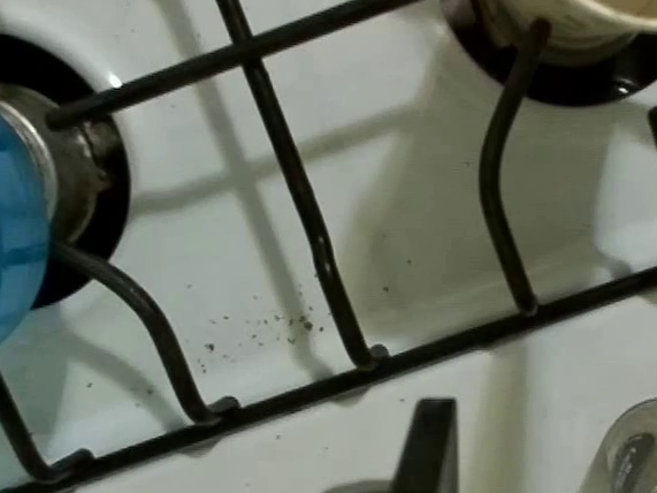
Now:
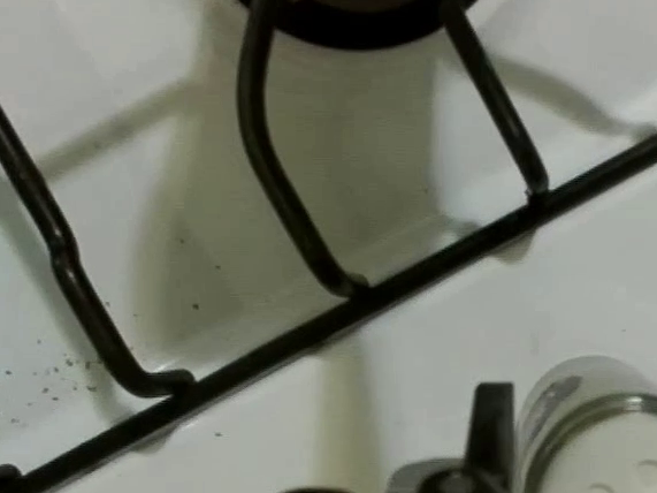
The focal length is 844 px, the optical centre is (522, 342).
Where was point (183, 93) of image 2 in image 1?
[403, 117]
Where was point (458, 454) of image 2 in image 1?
[585, 444]
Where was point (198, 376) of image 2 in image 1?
[391, 351]
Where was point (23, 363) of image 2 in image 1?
[240, 312]
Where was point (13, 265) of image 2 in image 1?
[244, 233]
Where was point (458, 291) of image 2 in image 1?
[608, 320]
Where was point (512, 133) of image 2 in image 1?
out of view
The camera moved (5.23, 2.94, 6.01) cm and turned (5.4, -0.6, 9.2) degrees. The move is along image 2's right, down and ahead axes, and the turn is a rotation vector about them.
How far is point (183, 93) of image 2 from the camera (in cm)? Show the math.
Same point in image 1: (403, 117)
Lens distortion: small
Corrected for the turn = (403, 117) rotated by (-5.4, 0.6, -9.2) degrees = (387, 221)
Shift in x = 387 - 183 = 204 px
Pixels from centre = 387 - 522 = -135 px
Depth = (focal length · move right - pixels from centre · move ahead) / shift = (844 · 5.23 - (-135) · 6.01) / 204 = (4414.12 - (-811.35)) / 204 = 5225.47 / 204 = 25.6 cm
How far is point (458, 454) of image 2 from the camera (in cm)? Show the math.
Same point in image 1: (585, 444)
Lens distortion: small
Corrected for the turn = (585, 444) rotated by (-5.4, 0.6, -9.2) degrees = (617, 513)
Shift in x = 617 - 458 = 159 px
Pixels from centre = 617 - 522 = 95 px
Depth = (focal length · move right - pixels from centre · move ahead) / shift = (844 · 5.23 - 95 · 6.01) / 159 = (4414.12 - 570.95) / 159 = 3843.17 / 159 = 24.2 cm
